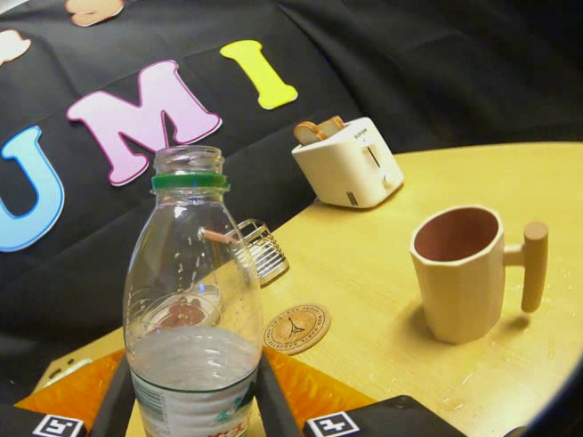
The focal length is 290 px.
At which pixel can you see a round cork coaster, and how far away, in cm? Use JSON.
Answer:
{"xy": [297, 327], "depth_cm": 34.9}

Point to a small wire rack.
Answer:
(265, 247)

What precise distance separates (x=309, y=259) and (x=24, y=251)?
664 millimetres

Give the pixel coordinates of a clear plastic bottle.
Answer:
[192,318]

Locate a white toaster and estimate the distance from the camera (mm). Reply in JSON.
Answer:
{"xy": [348, 162], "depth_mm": 527}

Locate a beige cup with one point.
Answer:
(464, 273)

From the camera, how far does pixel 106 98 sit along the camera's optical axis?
0.584m

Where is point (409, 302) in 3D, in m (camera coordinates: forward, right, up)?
(0.316, 0.148, -0.107)

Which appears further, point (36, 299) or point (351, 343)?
point (36, 299)

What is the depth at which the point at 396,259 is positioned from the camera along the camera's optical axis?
0.407 m

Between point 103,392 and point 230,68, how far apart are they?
0.926 m

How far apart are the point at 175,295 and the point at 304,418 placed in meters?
0.071

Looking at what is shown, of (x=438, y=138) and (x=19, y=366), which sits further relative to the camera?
(x=438, y=138)

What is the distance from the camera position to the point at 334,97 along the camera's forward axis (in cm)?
98.2

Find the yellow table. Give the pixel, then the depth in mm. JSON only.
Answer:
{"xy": [379, 255], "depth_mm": 435}

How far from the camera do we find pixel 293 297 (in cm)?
42.6

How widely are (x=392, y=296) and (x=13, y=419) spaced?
369 mm

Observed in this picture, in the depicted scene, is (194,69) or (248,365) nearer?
(248,365)

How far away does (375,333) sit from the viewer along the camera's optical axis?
0.296 m

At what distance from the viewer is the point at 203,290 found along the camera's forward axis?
0.098m

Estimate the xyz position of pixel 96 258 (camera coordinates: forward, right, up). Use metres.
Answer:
(0.575, -0.458, -0.110)

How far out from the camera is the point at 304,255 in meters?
0.540

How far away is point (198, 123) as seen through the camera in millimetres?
709
